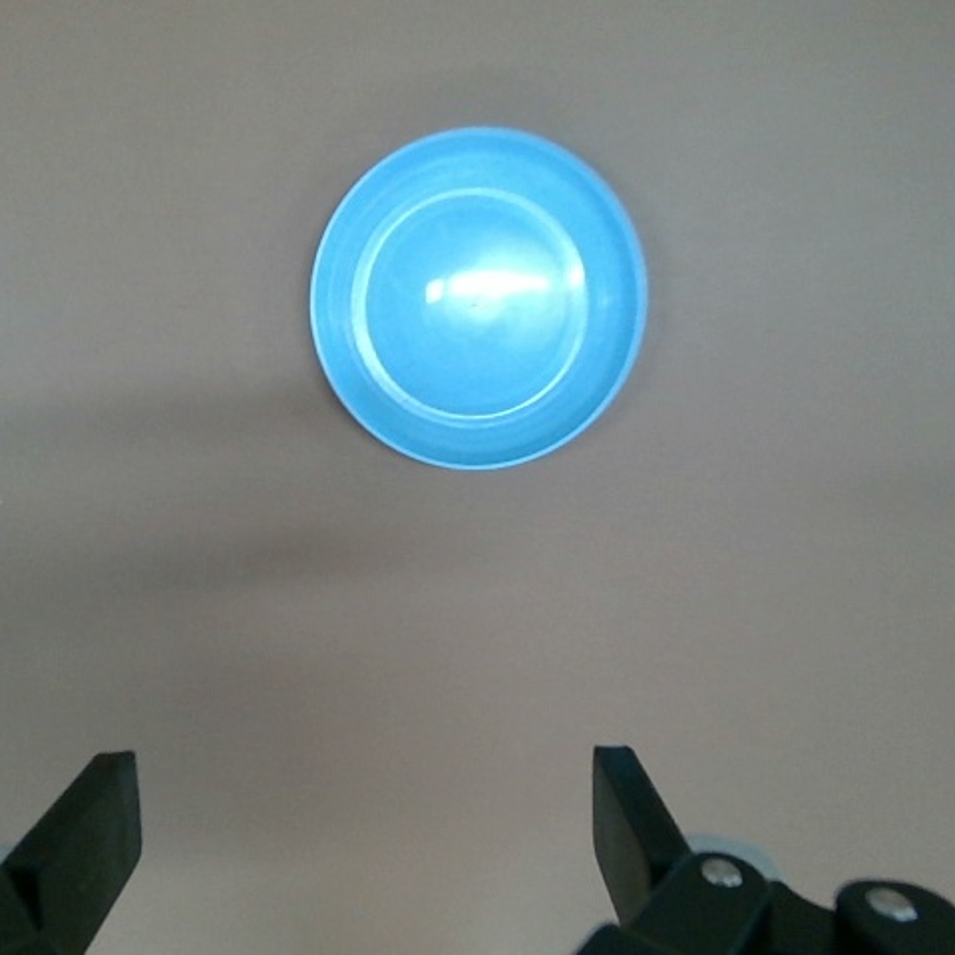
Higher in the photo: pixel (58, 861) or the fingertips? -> the fingertips
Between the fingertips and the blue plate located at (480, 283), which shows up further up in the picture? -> the blue plate located at (480, 283)
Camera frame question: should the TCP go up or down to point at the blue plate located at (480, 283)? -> up
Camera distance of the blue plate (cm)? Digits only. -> 46.8
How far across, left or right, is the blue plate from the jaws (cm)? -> right: 5.3
